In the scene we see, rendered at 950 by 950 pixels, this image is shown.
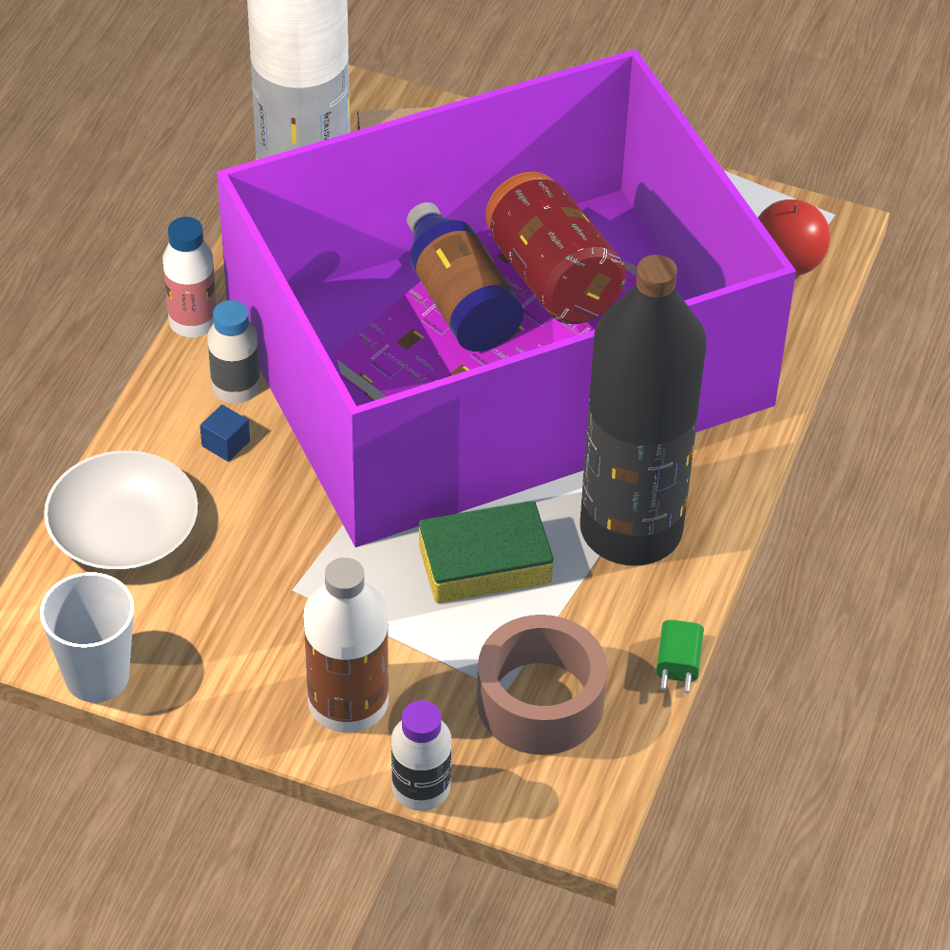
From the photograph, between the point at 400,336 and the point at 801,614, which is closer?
the point at 400,336

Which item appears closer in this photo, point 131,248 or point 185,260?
point 185,260

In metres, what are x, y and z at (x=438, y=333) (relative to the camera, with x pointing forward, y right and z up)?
(2.390, -0.032, 0.123)

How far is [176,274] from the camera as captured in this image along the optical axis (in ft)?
7.828

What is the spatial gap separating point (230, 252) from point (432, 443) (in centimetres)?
28.8

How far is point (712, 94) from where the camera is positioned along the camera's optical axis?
406.0cm

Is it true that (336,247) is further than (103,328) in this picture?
No

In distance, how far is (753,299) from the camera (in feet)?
7.479

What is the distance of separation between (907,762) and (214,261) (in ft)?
4.036

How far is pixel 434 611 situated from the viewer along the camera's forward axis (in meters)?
2.255

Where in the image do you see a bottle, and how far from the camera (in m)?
[346,650], 2.092 m

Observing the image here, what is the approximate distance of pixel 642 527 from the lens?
225.0 centimetres

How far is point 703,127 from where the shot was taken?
4.013 m

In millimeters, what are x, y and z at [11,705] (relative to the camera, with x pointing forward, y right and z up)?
(3335, -565, -281)

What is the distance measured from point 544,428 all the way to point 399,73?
6.176 feet

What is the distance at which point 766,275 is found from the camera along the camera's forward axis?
7.452ft

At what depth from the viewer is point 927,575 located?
348.9cm

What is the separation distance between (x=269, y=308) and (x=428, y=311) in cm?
16.2
